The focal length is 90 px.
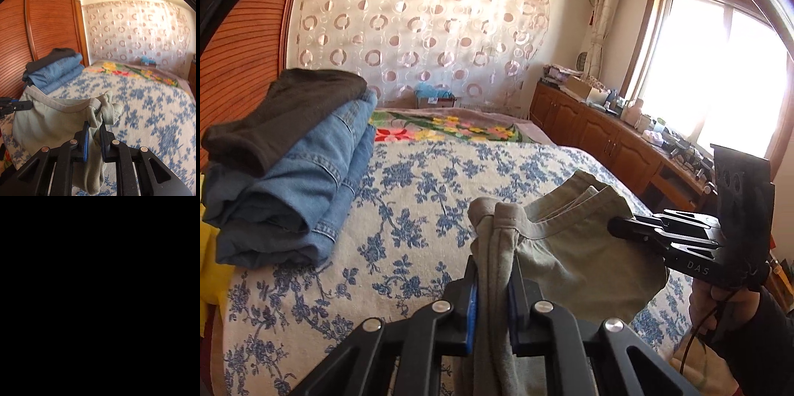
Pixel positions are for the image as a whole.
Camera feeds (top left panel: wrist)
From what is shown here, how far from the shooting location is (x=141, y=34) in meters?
1.379

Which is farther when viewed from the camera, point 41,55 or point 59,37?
point 59,37

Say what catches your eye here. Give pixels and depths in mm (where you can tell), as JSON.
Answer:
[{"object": "wooden wardrobe", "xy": [21, 37]}, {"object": "pants", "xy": [48, 128], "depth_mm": 139}]

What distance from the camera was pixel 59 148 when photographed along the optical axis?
6.8 cm

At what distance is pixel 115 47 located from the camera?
1822mm

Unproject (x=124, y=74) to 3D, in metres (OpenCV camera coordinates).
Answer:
(0.319, -0.277, 1.052)

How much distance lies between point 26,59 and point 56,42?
1.290ft

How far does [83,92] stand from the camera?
316mm

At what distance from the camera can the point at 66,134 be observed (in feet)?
0.432

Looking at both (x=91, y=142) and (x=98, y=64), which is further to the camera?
(x=98, y=64)

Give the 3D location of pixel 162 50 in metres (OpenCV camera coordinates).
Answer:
(1.305, -0.960, 1.336)

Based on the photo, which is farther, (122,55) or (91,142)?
(122,55)

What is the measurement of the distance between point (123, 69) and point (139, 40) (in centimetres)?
98.7

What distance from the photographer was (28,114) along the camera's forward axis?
142mm

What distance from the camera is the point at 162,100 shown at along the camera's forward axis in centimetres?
24.2

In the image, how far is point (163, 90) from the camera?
28.5 centimetres

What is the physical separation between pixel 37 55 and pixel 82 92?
2.505ft

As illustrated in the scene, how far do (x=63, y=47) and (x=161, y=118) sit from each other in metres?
1.155
